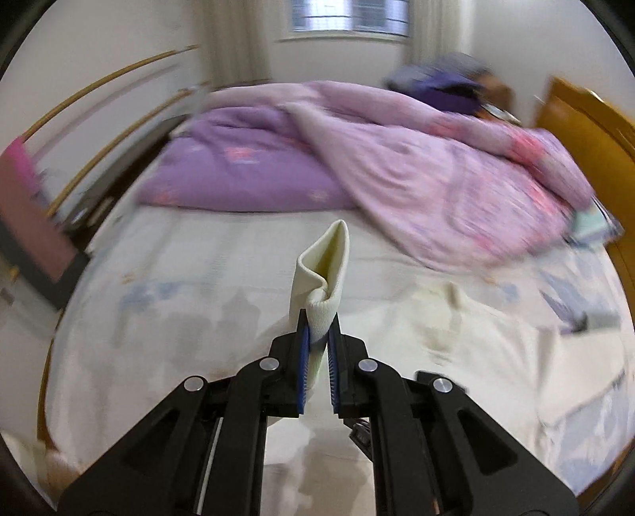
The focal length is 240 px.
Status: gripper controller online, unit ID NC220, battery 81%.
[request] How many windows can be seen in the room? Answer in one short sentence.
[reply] There is one window in view.
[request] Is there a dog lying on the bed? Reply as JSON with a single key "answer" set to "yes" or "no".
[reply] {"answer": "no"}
[request] Identify the one closer to the camera: the spot at pixel (x=122, y=186) or the spot at pixel (x=171, y=133). Use a full sentence.
[reply] For the spot at pixel (x=122, y=186) versus the spot at pixel (x=171, y=133), closer to the camera is the spot at pixel (x=122, y=186).
[request] please estimate depth for the bed @ (x=178, y=301)
Use a full sentence.
[reply] The distance from the camera to the bed @ (x=178, y=301) is 45.8 cm.
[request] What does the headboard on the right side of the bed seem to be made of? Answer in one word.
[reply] Wood
[request] From the camera, how far is the spot at pixel (x=185, y=140)? Use a full sentence.
[reply] Relative to the camera, the spot at pixel (x=185, y=140) sits at a depth of 73.6 cm.
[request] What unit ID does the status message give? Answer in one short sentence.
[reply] The unit ID is NC220.
[request] distance camera the spot at pixel (x=215, y=359)
Use a full sentence.
[reply] Seen from the camera, the spot at pixel (x=215, y=359) lies at a depth of 37.8 cm.
